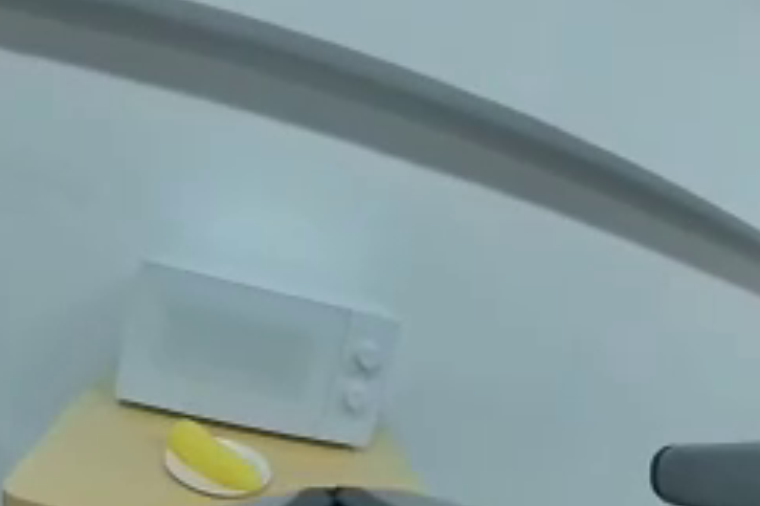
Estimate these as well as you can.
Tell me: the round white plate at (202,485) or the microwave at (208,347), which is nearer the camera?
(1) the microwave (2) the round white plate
2
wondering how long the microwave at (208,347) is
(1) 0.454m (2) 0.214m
1
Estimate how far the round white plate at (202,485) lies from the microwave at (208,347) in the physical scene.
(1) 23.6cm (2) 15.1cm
1
